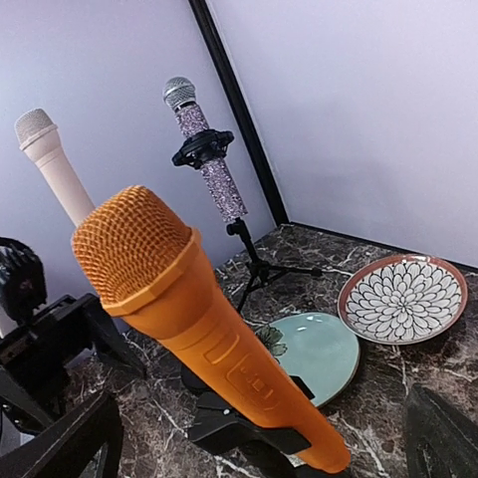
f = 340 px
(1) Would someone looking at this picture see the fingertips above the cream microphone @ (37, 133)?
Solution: No.
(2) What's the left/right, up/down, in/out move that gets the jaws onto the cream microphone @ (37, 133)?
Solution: 24 cm to the left, 6 cm up, 26 cm forward.
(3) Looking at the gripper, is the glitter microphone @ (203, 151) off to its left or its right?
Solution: Left.
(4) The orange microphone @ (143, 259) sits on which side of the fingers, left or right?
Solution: Left.
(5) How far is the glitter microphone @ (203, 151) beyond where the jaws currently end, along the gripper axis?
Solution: 41 cm.
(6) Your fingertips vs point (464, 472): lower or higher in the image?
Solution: Higher.
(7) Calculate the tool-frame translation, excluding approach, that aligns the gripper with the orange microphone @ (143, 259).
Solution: 4 cm to the left, 3 cm up.
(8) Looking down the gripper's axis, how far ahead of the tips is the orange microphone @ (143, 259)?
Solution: 4 cm.
